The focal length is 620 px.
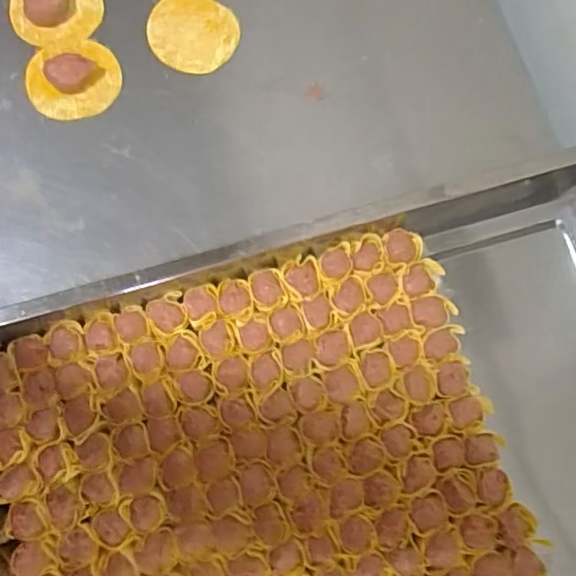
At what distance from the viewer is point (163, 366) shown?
19.24 inches

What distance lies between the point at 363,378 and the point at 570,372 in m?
0.574

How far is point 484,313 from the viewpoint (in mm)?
1023

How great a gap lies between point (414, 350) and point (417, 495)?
0.113 metres

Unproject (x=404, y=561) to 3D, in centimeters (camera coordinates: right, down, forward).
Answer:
(8.6, 20.4, 47.1)

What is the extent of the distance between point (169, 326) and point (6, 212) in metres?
0.186

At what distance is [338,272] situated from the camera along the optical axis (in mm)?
522

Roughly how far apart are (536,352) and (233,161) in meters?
0.631

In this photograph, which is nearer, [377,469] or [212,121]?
[377,469]

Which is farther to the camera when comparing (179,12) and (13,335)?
(179,12)

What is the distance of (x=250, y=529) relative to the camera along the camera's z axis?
470 millimetres

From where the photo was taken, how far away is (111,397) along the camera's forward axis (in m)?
0.478

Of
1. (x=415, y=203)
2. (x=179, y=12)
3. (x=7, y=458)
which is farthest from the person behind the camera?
(x=179, y=12)

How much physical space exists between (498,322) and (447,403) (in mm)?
546

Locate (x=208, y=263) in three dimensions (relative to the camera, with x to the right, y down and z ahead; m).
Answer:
(-0.063, -0.019, 0.491)

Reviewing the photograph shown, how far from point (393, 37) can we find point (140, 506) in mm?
476

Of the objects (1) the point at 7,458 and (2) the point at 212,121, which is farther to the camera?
(2) the point at 212,121

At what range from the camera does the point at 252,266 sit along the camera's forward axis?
514 millimetres

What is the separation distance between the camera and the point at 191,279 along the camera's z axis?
50.5cm

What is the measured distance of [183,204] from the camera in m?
0.551

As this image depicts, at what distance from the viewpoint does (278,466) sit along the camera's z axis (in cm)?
48.2

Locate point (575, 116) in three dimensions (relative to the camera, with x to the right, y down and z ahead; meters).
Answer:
(0.269, -0.161, 0.627)

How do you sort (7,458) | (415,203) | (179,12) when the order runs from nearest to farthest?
(7,458)
(415,203)
(179,12)
